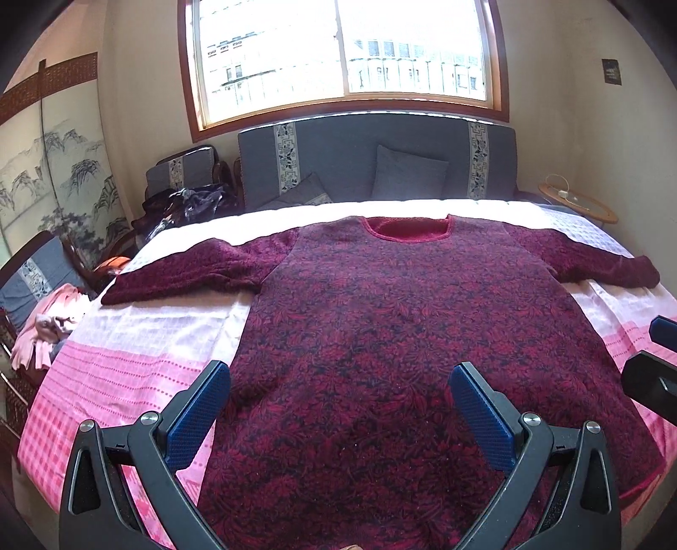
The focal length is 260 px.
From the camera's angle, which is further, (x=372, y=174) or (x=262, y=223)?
(x=372, y=174)

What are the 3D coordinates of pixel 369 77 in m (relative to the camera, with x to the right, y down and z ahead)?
(0.184, -1.285, 1.206)

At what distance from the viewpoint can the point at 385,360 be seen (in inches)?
8.51

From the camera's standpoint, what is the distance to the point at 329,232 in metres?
0.431

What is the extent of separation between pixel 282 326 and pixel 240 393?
0.087 meters

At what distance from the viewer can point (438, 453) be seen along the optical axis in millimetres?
144

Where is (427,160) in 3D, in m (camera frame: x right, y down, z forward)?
(0.419, -0.609, 1.094)

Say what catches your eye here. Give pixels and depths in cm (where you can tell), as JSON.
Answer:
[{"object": "maroon floral sweater", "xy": [402, 339], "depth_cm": 23.6}, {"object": "bed", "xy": [140, 351], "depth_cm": 27.1}, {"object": "window", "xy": [343, 55]}, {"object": "grey headboard", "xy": [372, 157], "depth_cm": 117.3}]

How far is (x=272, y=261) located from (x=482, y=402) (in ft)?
1.119

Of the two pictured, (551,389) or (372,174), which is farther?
(372,174)

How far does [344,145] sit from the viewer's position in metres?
1.169

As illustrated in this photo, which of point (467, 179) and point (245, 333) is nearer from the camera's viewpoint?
point (245, 333)

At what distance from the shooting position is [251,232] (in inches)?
20.62

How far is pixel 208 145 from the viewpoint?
1.279 m

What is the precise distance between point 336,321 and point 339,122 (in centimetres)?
121.2

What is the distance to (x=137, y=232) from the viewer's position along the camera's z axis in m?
1.188

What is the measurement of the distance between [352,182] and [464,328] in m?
1.163

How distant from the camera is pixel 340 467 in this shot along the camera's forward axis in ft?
0.484
